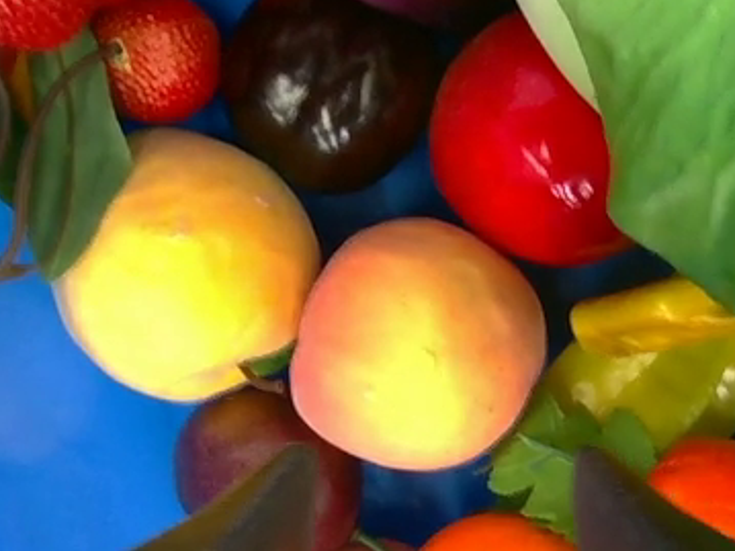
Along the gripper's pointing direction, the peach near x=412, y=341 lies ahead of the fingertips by six centimetres.
